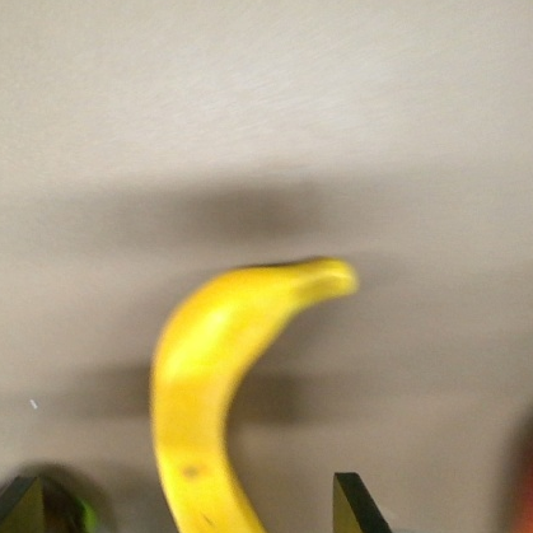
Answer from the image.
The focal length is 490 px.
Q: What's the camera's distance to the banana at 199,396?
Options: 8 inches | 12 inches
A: 8 inches
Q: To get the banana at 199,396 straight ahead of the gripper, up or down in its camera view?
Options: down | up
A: up
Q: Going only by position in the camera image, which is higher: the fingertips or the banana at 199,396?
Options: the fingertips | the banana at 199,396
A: the banana at 199,396
